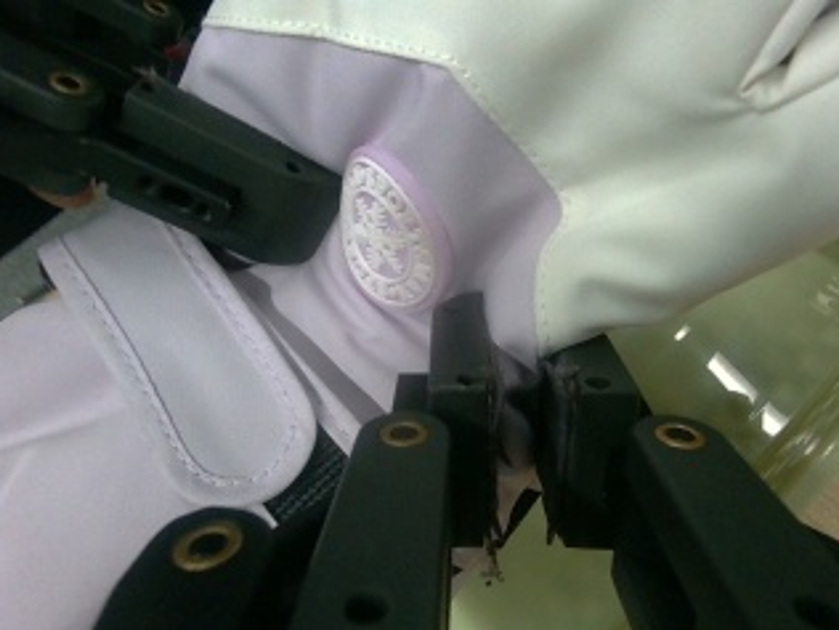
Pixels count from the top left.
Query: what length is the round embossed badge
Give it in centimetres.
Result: 2.6
